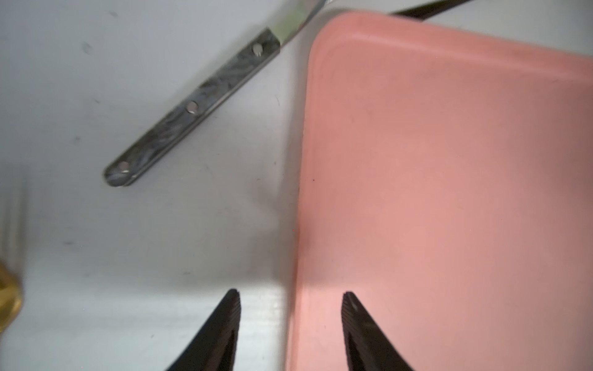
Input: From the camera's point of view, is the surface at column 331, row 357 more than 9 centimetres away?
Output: yes
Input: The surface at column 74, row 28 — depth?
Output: About 11.3 centimetres.
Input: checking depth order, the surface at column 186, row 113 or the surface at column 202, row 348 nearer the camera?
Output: I'd say the surface at column 202, row 348.
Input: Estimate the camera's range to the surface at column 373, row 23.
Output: Approximately 12.5 centimetres.
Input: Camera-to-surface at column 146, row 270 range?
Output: It's roughly 11.8 centimetres from the lens.
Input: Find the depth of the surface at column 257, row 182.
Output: 12.5 centimetres, roughly.
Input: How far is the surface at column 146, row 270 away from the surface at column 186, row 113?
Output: Approximately 8.5 centimetres.
